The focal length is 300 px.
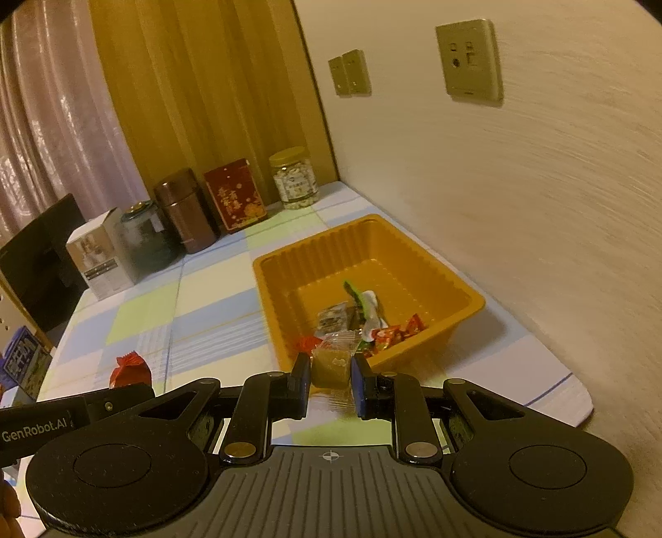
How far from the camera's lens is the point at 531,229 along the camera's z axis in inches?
10.29

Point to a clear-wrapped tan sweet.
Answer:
(333, 362)

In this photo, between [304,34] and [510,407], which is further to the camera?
[304,34]

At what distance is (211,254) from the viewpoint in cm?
67.8

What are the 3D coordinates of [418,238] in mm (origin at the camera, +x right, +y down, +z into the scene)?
(157, -84, 524)

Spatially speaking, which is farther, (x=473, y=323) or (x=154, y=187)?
(x=154, y=187)

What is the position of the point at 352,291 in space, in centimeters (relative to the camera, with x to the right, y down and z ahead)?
(3.0, 0.6, 39.6)

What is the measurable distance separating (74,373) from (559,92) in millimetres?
819

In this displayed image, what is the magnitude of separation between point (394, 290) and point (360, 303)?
2.85 inches

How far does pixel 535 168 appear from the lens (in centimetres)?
22.4

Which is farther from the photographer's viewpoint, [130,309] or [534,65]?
[130,309]

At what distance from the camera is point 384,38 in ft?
1.083

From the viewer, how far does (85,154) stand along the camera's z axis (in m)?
1.131

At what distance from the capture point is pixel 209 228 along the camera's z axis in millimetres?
706

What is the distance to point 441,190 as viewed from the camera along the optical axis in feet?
1.302

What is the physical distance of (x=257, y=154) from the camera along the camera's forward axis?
72.8cm

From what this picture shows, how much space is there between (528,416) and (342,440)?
0.246 metres

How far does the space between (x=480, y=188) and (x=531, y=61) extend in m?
0.170
